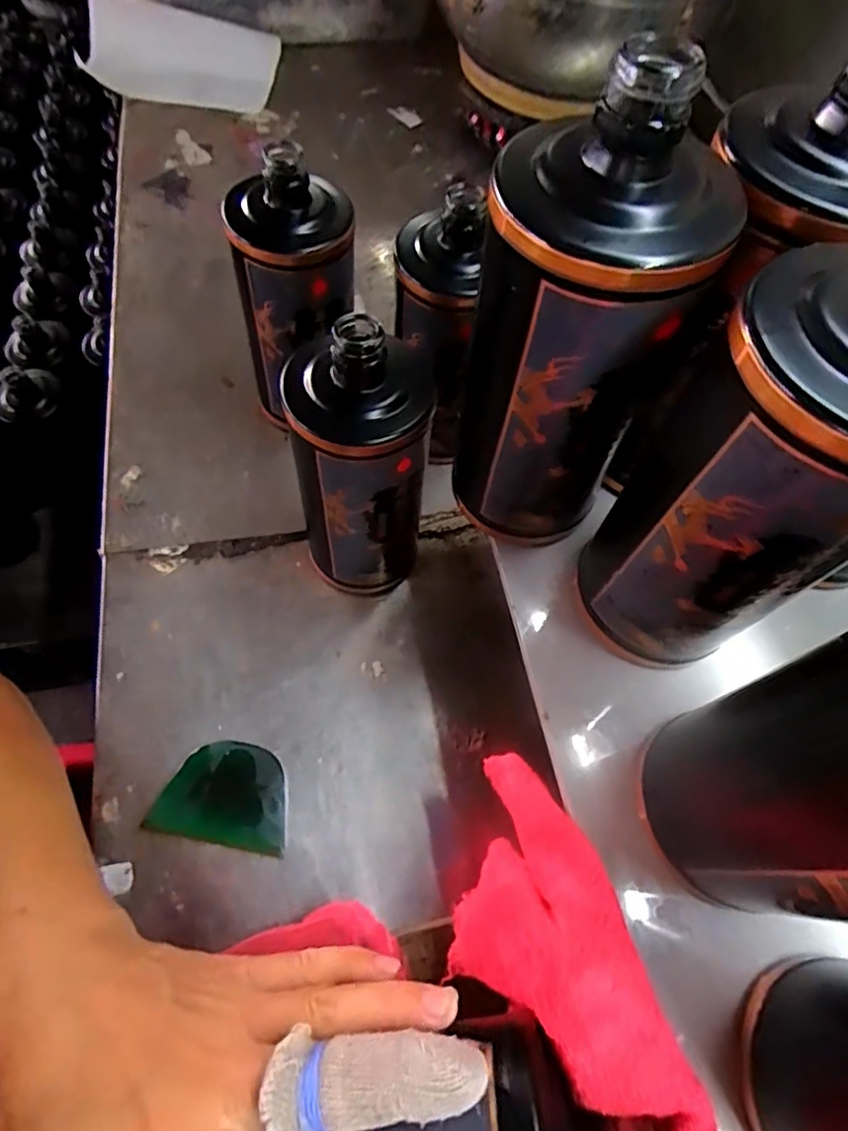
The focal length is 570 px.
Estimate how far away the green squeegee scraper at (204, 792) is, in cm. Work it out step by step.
Endpoints: (140, 823), (285, 823)
True size ≈ 8.7 cm
Size in the image = 285 - 140 = 145 px
Depth = focal length * true size / size in the image = 570 * 8.7 / 145 = 34.2 cm
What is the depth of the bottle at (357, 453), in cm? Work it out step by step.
Endpoints: (342, 315), (395, 587)
True size ≈ 16.9 cm
Size in the image = sqrt((395 - 342)^2 + (587 - 315)^2) = 277 px
Depth = focal length * true size / size in the image = 570 * 16.9 / 277 = 34.8 cm
